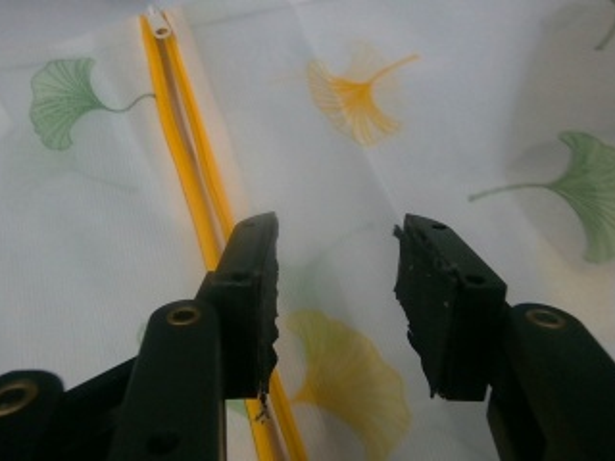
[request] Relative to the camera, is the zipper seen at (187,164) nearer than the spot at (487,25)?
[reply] yes
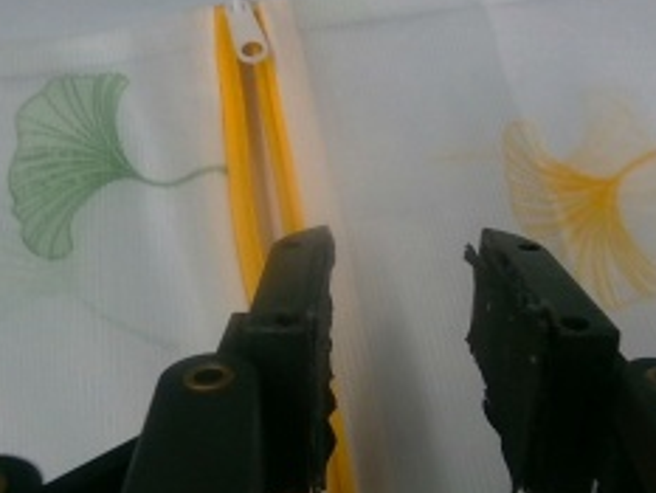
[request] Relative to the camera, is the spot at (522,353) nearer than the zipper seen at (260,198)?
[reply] yes
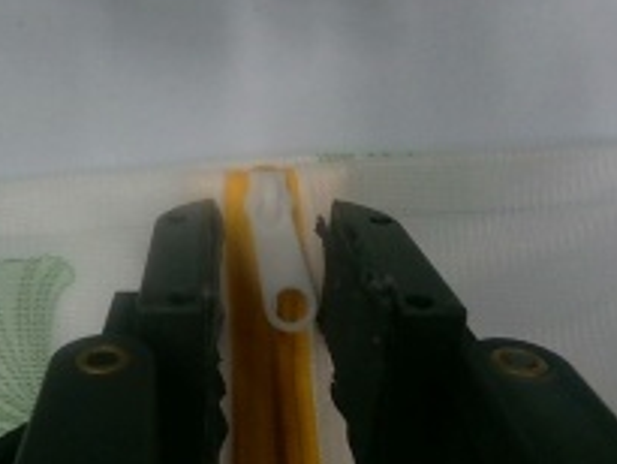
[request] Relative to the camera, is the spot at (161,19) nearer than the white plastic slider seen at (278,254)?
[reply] no
